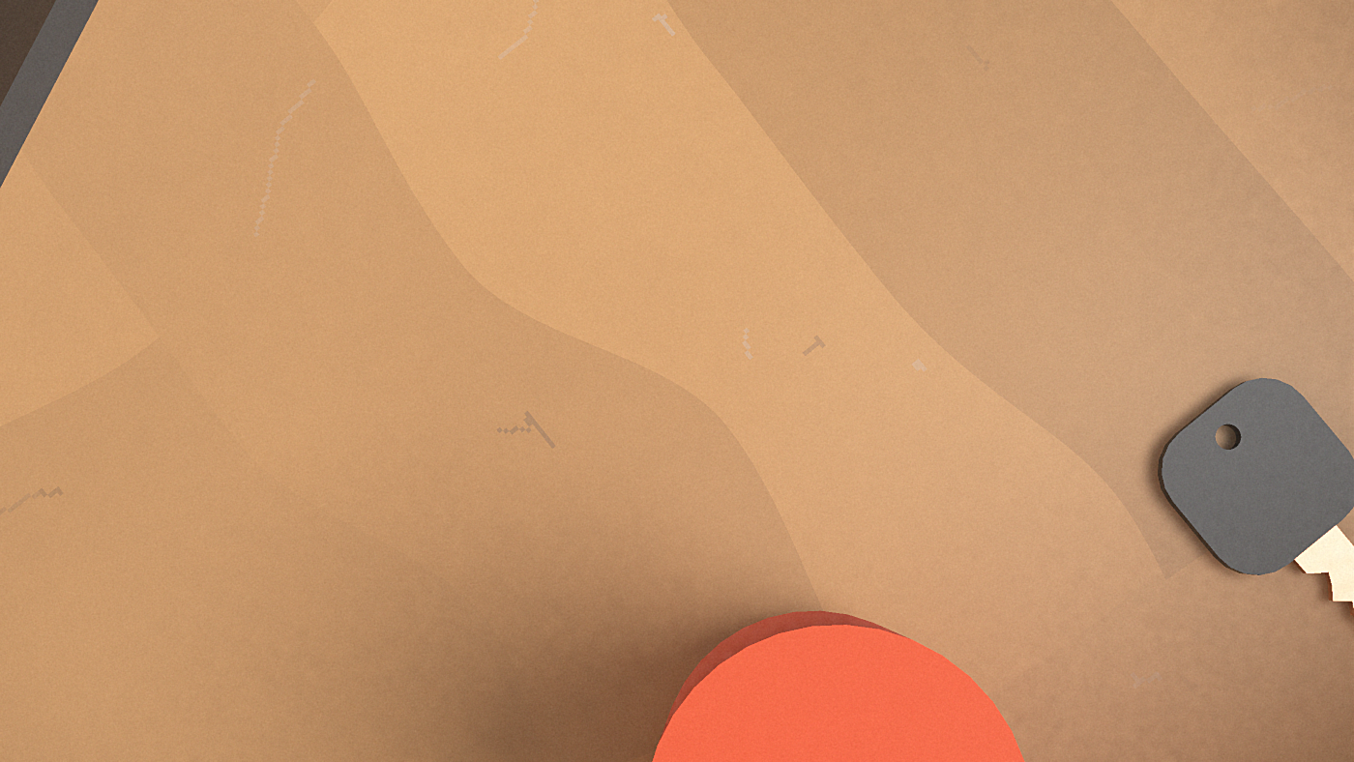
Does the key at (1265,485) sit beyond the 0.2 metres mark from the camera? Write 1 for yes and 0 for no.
1
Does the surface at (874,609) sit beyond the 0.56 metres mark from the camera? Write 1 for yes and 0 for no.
0
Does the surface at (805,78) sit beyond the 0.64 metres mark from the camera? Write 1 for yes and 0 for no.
0
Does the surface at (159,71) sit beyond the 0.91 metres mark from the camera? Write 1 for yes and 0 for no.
0
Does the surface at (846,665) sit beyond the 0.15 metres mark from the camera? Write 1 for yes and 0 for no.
1
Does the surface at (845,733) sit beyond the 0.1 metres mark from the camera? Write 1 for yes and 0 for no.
1
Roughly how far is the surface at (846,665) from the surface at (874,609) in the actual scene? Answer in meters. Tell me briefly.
approx 0.077 metres
